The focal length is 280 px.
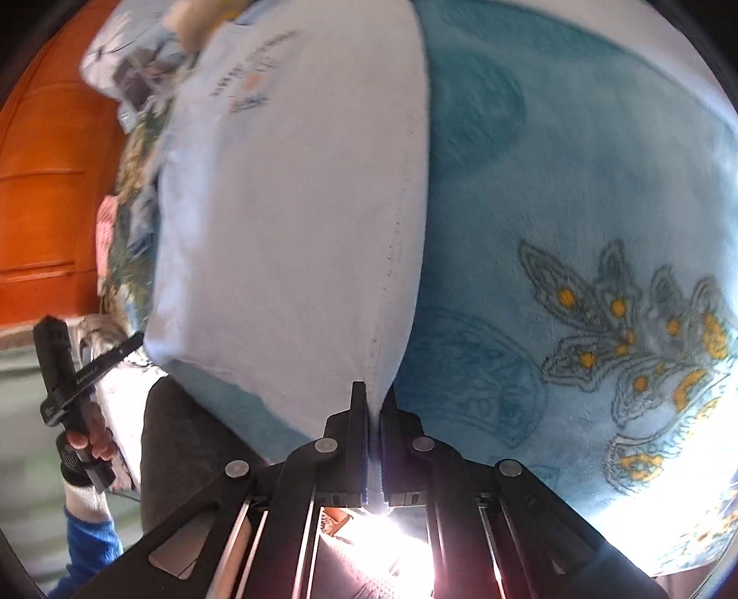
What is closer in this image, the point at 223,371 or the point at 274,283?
the point at 274,283

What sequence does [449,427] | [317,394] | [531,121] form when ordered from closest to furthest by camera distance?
[531,121], [449,427], [317,394]

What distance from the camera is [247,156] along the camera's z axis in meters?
0.18

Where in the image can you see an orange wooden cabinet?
(41, 184)

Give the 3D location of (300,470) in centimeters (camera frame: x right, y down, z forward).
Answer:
(-1.9, 4.2, 6.9)

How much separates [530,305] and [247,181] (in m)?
0.20

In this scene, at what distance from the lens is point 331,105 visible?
0.14m

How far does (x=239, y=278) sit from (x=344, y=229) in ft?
0.33

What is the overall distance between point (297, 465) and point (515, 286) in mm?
107

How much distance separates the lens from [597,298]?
91 mm

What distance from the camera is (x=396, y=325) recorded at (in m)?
0.13

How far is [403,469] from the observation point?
0.07 meters

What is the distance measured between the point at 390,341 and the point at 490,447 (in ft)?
0.25

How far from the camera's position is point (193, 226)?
231 millimetres

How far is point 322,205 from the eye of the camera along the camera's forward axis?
6.04 inches

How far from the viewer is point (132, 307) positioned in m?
0.39

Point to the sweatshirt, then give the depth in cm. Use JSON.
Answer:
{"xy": [295, 221], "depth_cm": 16.5}

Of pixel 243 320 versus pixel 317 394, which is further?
pixel 243 320

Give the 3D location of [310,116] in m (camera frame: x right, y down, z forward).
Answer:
(-0.038, -0.133, 0.150)

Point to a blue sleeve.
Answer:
(90, 548)
